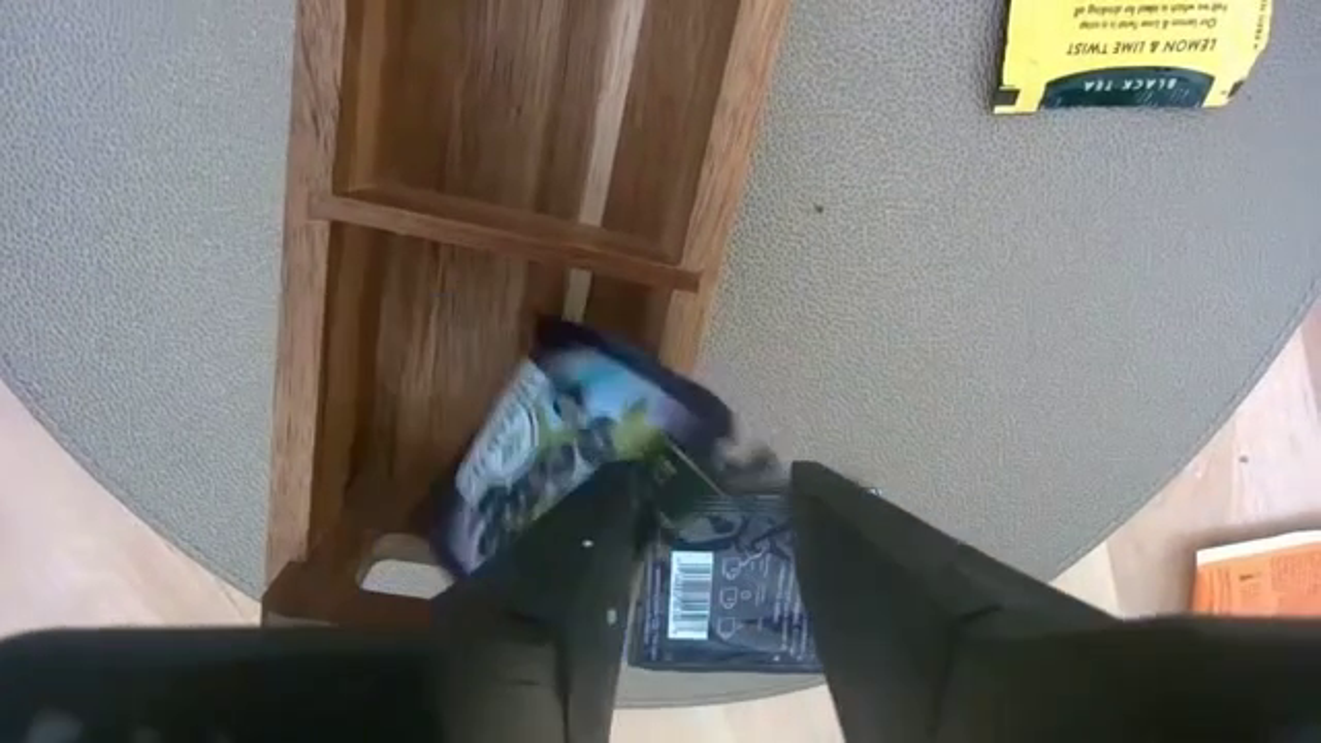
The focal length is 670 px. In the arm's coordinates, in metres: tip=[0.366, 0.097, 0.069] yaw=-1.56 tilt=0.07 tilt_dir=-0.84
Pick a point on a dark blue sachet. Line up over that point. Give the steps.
Dark blue sachet: at (558, 446)
Going straight down, the gripper lands at: (717, 482)
Offset right in the picture ≈ -0.027 m
Offset up in the picture ≈ 0.001 m
Picture right, in the arm's axes = (cos(yaw), sin(yaw)) = (cos(-1.56), sin(-1.56)) = (0.011, -1.000)
Picture up, in the arm's axes = (-sin(yaw), cos(yaw)) = (1.000, 0.011)
Move = offset right × picture right + offset up × picture up = -0.027 × (0.011, -1.000) + 0.001 × (1.000, 0.011) = (0.001, 0.027) m
Goal = tip + move = (0.366, 0.097) + (0.001, 0.027) = (0.367, 0.124) m
Length of the move = √(0.001² + 0.027²) = 0.027 m
Already lined up (within 0.02 m)? 0.027 ≥ 0.02, so no
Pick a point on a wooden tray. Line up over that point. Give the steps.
Wooden tray: at (413, 228)
Going straight down, the gripper lands at: (717, 482)
Offset right in the picture ≈ -0.052 m
Offset up in the picture ≈ 0.040 m
Picture right, in the arm's axes = (cos(yaw), sin(yaw)) = (cos(-1.56), sin(-1.56)) = (0.011, -1.000)
Picture up, in the arm's axes = (-sin(yaw), cos(yaw)) = (1.000, 0.011)
Move = offset right × picture right + offset up × picture up = -0.052 × (0.011, -1.000) + 0.040 × (1.000, 0.011) = (0.039, 0.052) m
Goal = tip + move = (0.366, 0.097) + (0.039, 0.052) = (0.405, 0.149) m
Length of the move = √(0.039² + 0.052²) = 0.065 m
Already lined up (within 0.02 m)? 0.065 ≥ 0.02, so no
